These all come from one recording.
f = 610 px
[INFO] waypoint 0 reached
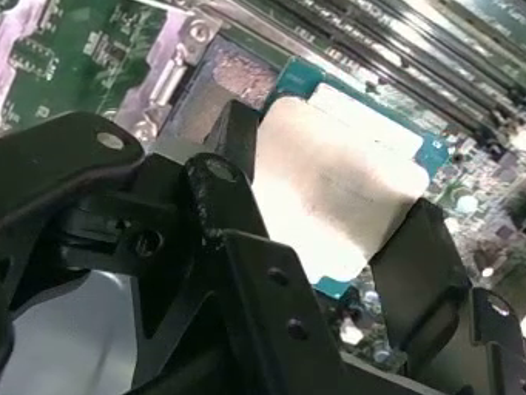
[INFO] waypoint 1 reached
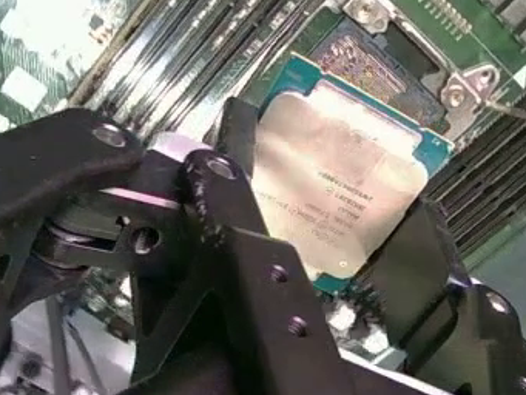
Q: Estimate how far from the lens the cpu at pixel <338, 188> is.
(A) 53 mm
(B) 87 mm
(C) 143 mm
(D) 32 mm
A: (C) 143 mm
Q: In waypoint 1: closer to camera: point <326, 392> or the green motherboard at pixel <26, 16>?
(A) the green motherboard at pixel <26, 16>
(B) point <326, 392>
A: (B) point <326, 392>
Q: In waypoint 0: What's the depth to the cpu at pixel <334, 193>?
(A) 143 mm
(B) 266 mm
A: (A) 143 mm
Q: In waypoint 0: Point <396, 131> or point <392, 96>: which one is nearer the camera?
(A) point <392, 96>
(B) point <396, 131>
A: (B) point <396, 131>
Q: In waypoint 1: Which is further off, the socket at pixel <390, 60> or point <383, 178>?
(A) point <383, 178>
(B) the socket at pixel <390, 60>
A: (B) the socket at pixel <390, 60>
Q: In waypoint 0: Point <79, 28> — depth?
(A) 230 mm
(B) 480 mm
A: (A) 230 mm
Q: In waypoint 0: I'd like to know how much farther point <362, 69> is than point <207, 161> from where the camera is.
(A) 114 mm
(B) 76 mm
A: (A) 114 mm
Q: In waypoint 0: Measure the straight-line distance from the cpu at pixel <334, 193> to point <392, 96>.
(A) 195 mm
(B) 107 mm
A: (B) 107 mm
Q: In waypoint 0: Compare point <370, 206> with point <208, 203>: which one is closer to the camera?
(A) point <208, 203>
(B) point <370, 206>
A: (A) point <208, 203>
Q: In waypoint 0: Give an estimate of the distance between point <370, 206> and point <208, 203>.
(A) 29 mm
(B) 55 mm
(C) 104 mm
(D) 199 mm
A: (B) 55 mm
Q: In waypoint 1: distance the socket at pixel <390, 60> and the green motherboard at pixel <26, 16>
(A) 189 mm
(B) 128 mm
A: (B) 128 mm
